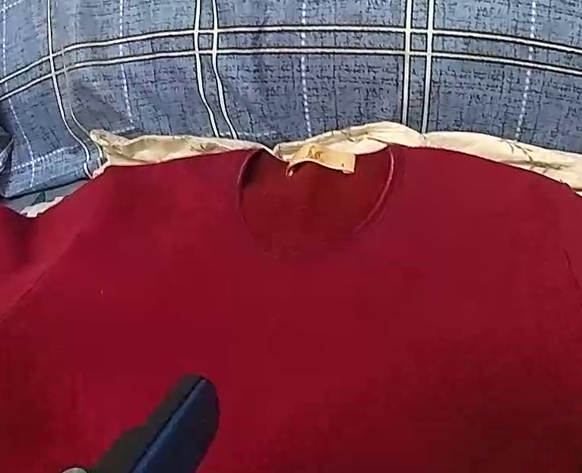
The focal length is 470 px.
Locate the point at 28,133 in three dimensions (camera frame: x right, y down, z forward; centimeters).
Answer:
(-26.2, -9.6, 39.7)

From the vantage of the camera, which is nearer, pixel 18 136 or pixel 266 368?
pixel 266 368

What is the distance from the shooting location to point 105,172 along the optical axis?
32.9cm

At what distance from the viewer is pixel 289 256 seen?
24.8 centimetres

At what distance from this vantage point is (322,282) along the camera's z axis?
0.23 m

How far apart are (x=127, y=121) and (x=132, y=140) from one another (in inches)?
0.72

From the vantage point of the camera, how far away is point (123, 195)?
0.31 meters

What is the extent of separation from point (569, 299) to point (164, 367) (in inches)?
7.69

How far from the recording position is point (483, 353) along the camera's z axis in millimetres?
183

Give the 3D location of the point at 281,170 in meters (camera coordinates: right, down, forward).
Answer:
(-0.007, -0.044, 0.315)

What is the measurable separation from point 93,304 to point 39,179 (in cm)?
23.8

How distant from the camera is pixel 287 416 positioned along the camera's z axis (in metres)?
0.18

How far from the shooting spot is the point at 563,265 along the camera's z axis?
0.684 feet

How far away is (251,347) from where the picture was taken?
8.23 inches

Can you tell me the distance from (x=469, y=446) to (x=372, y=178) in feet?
0.58

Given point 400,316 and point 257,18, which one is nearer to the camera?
point 400,316

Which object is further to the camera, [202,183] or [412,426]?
[202,183]

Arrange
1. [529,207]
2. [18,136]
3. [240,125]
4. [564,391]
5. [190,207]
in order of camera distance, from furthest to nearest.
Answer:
[18,136]
[240,125]
[190,207]
[529,207]
[564,391]

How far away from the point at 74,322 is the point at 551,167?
31.7 centimetres

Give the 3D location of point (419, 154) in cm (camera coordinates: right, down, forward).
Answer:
(8.1, -5.3, 28.8)

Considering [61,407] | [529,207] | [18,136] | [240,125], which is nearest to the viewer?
[61,407]

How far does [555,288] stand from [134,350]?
20.9 cm

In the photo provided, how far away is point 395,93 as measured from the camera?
1.011 feet
